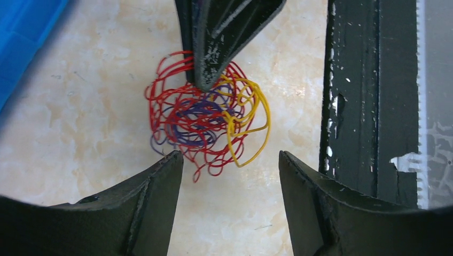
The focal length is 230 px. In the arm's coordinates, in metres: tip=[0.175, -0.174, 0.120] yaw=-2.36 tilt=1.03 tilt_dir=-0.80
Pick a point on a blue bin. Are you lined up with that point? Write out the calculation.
Blue bin: at (29, 16)
Going straight down, the gripper lands at: (228, 160)
Error right in the image ≈ -0.191 m
Error up in the image ≈ 0.134 m
Image right, in the arm's axes = (cos(yaw), sin(yaw)) = (cos(-2.36), sin(-2.36)) = (-0.710, -0.704)
Image up, in the arm's axes = (-sin(yaw), cos(yaw)) = (0.704, -0.710)
Move = error right × image right + error up × image up = -0.191 × (-0.710, -0.704) + 0.134 × (0.704, -0.710) = (0.230, 0.039) m
Target = tip + move = (0.175, -0.174) + (0.230, 0.039) = (0.405, -0.135) m
Distance to move = √(0.230² + 0.039²) = 0.233 m
Lined up (within 0.02 m)? 0.233 ≥ 0.02, so no
